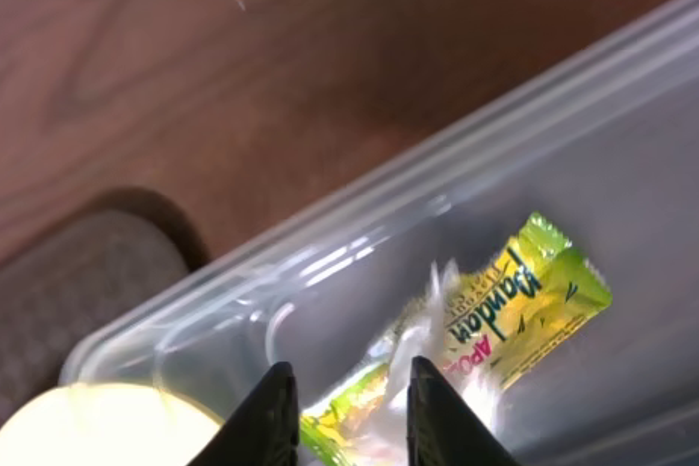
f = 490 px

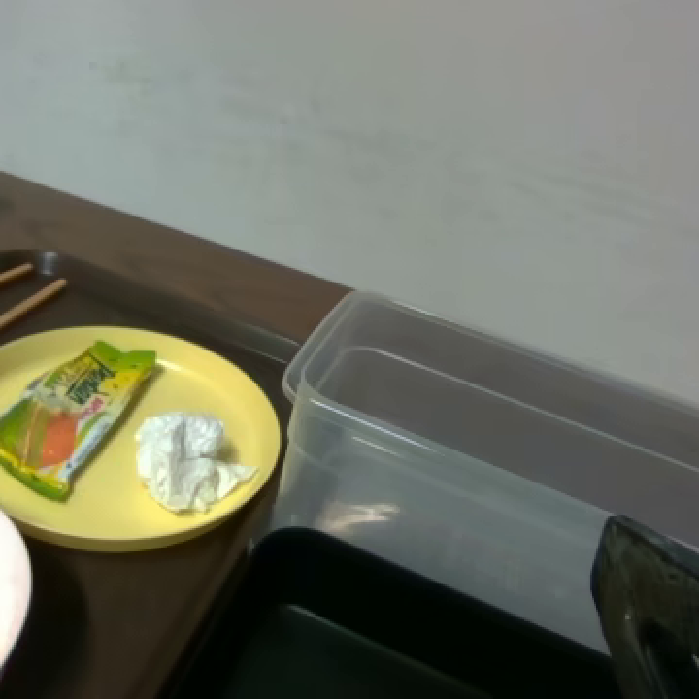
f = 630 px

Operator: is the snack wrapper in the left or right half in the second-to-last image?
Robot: Right
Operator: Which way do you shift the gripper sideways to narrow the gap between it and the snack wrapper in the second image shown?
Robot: Left
